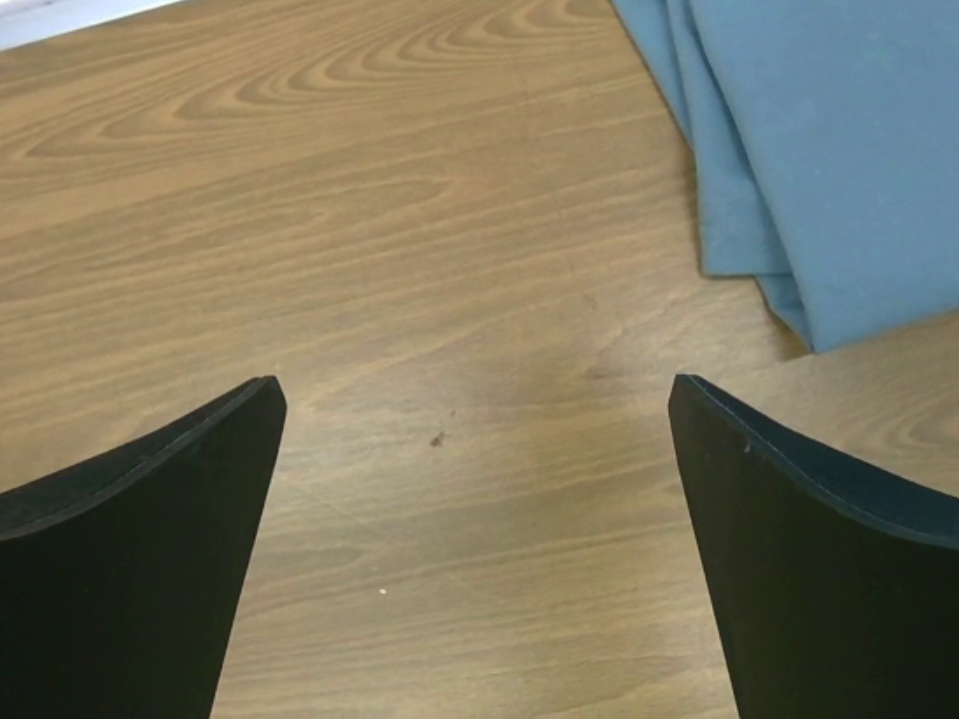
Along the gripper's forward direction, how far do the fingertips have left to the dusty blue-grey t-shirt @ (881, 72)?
Approx. 17.8 centimeters
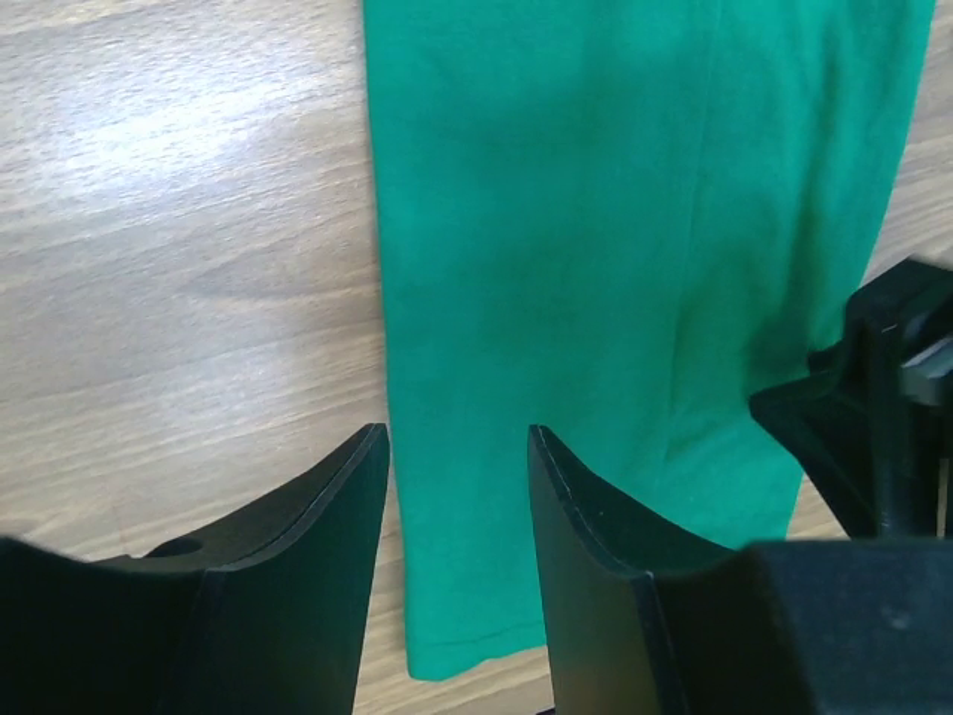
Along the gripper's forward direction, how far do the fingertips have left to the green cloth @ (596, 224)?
Approx. 9.1 centimeters
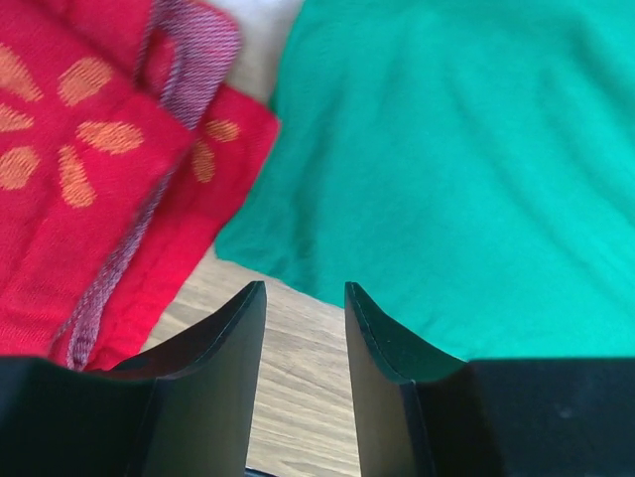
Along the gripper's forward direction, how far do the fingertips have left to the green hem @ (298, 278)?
Approx. 3.3 centimeters
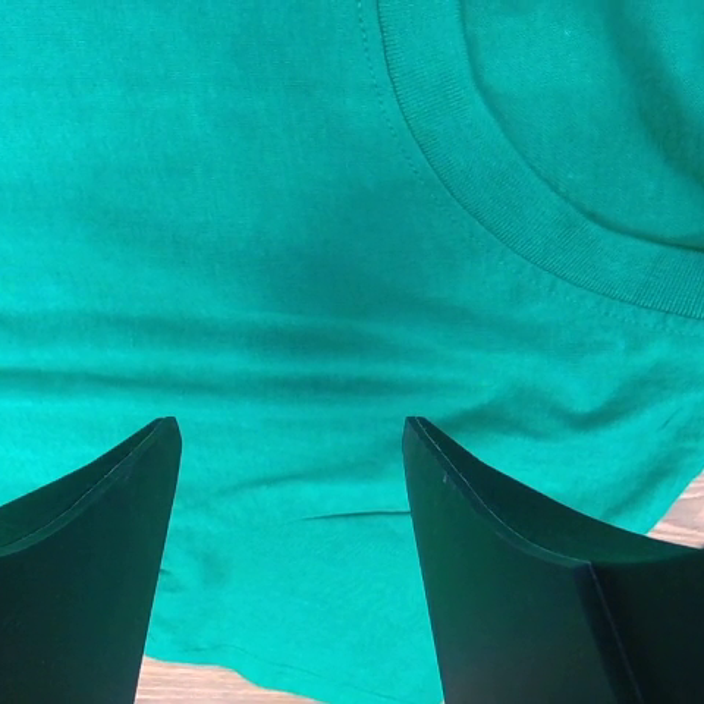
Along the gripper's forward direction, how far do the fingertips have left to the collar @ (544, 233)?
Approx. 4.7 centimeters
